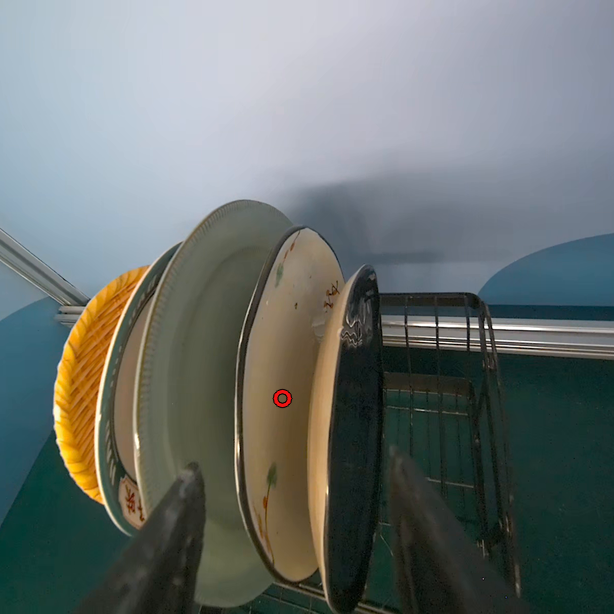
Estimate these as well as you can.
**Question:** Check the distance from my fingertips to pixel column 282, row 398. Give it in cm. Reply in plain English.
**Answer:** Roughly 11.0 centimetres.

